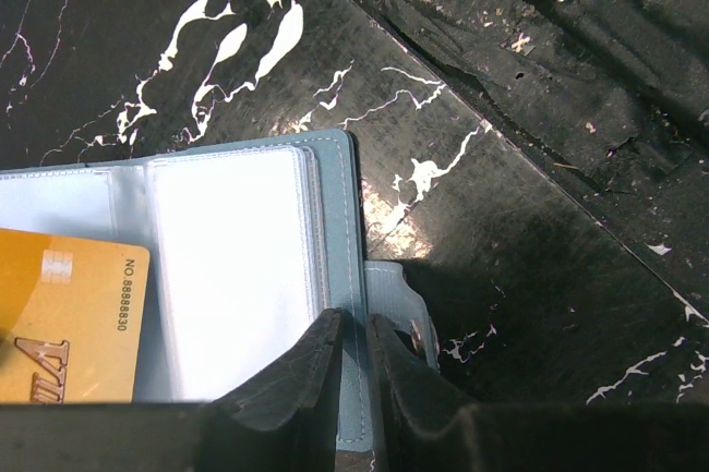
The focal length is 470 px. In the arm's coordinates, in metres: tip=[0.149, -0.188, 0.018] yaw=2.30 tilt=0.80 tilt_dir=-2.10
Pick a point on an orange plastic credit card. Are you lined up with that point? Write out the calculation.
Orange plastic credit card: at (46, 288)
Spot straight below the gripper: (352, 322)
Offset right in the picture: about -0.095 m
Offset up in the picture: about 0.010 m
Picture right, in the arm's axes = (cos(yaw), sin(yaw)) = (cos(2.30), sin(2.30)) = (-0.666, 0.746)
Picture up, in the arm's axes = (-sin(yaw), cos(yaw)) = (-0.746, -0.666)
Move = offset right * picture right + offset up * picture up = -0.095 * (-0.666, 0.746) + 0.010 * (-0.746, -0.666) = (0.056, -0.078) m
Goal = tip + move = (0.149, -0.188) + (0.056, -0.078) = (0.205, -0.266) m
Distance to move = sqrt(0.056^2 + (-0.078)^2) = 0.096 m
Lined up (within 0.02 m)? 0.096 >= 0.02, so no
